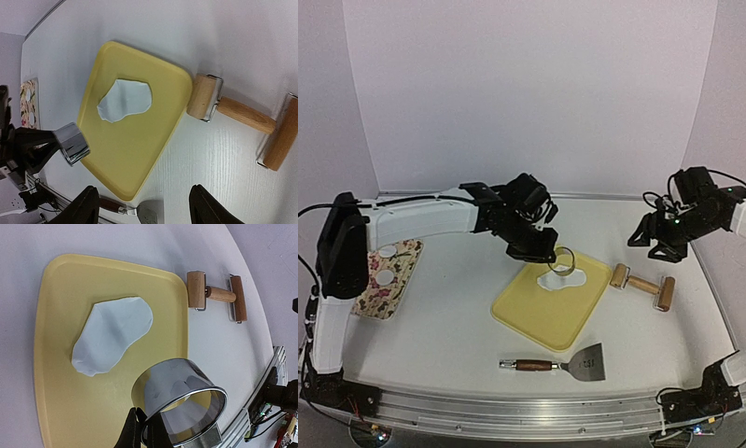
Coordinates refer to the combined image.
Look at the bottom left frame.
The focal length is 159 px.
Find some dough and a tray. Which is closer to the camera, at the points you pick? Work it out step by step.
Dough: at (114, 333), depth ≈ 21.3 cm
Tray: at (60, 410), depth ≈ 17.7 cm
Compare the depths: 17.7 < 21.3
Closer to the camera: tray
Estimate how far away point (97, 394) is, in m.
0.200
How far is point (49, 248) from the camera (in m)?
0.182
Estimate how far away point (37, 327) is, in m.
0.171
